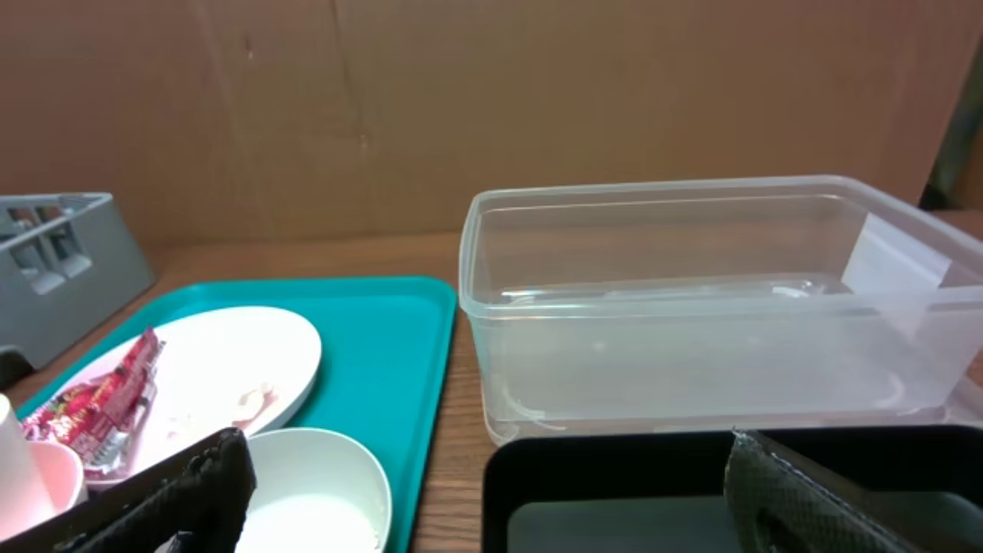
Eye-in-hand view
If you guide a person facing the camera toward the cup at (25,500) by clock directions, with 12 straight ahead, is it closer to 9 o'clock or 3 o'clock?
3 o'clock
In which direction, right or left, would the plate at (237,347) travel across the frame if it were taken away from the middle?
left
